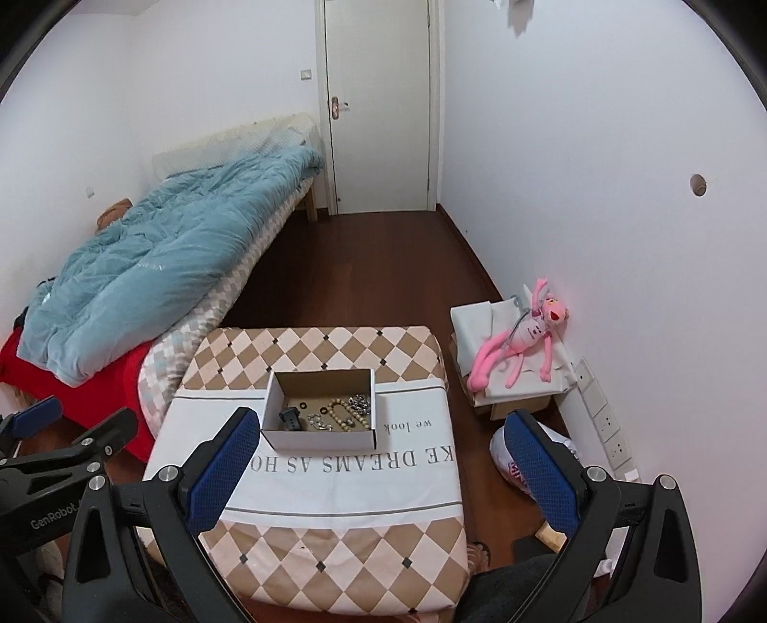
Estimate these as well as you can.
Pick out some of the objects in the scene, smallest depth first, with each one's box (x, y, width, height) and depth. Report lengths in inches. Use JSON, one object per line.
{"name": "checkered tablecloth", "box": [158, 327, 310, 293], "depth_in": 12.7}
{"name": "black plastic part", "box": [279, 407, 23, 24], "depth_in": 17.4}
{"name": "bed", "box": [0, 115, 321, 347], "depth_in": 20.5}
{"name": "white cardboard box", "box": [262, 369, 115, 82], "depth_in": 20.7}
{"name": "white power strip", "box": [575, 358, 66, 124], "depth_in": 21.7}
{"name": "white plastic bag", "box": [489, 424, 90, 71], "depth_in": 29.8}
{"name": "pink plush toy", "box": [467, 279, 102, 113], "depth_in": 36.4}

